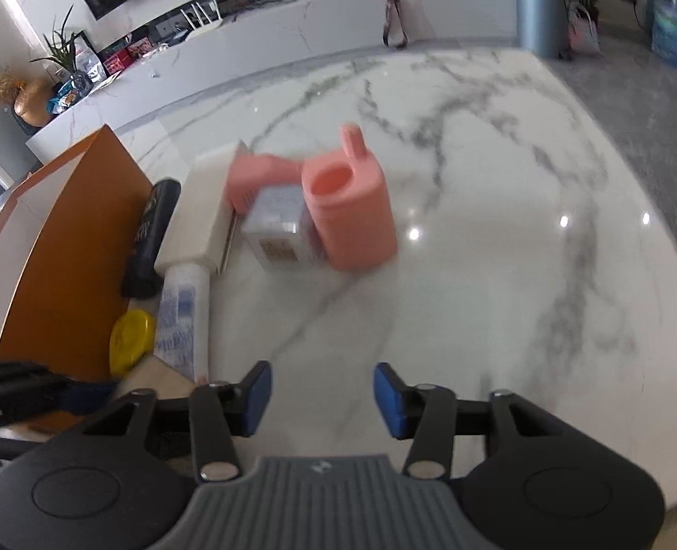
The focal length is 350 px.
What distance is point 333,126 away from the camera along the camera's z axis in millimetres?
327

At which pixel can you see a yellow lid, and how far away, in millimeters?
[130,341], 224 millimeters

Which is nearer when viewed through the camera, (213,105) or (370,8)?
(213,105)

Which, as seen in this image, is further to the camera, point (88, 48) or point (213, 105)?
point (88, 48)

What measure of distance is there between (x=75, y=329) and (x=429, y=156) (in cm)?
31.4

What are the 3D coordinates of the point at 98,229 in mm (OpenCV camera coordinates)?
(-207, -42, 249)

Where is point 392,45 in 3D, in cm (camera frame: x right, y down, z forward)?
(25.2, -104.4, 132.2)

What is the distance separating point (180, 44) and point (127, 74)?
0.370m

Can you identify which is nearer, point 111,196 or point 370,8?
point 111,196

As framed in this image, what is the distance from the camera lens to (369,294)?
0.214 metres

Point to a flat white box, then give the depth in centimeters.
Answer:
(203, 214), 26.0 centimeters

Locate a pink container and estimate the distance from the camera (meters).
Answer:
(354, 214), 0.182 meters

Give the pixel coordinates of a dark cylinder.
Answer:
[151, 238]

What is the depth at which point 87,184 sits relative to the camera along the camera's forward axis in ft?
0.776

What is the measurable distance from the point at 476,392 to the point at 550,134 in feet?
0.803

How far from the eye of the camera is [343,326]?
0.207m

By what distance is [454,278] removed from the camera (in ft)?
0.680

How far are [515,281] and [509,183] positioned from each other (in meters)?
0.087

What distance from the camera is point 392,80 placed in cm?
36.0

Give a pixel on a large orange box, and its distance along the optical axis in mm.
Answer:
(67,261), 207 mm

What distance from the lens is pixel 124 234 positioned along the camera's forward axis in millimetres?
282

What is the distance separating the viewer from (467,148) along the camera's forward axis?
0.879 feet
